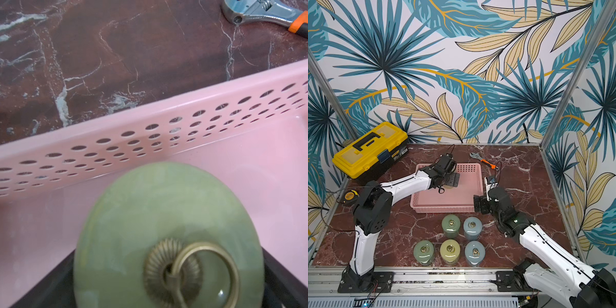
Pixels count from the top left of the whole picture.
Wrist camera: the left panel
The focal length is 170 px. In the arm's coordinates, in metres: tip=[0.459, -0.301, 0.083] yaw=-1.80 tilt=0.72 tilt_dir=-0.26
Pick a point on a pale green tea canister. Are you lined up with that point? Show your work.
Pale green tea canister: at (162, 213)
Going straight down, the gripper lands at: (168, 250)
Gap right in the image ≈ -0.004 m
Gap up in the image ≈ 0.021 m
Image right, in the arm's axes = (cos(yaw), sin(yaw)) = (cos(-1.80), sin(-1.80)) = (-0.227, -0.974)
Image up, in the arm's axes = (-sin(yaw), cos(yaw)) = (0.974, -0.227)
Move = gap right × image right + gap up × image up = -0.004 × (-0.227, -0.974) + 0.021 × (0.974, -0.227) = (0.021, -0.001) m
Target = tip + move = (0.459, -0.301) + (0.021, -0.001) = (0.480, -0.302) m
Length of the move = √(0.021² + (-0.001)²) = 0.021 m
Lined up (within 0.02 m)? 0.021 ≥ 0.02, so no
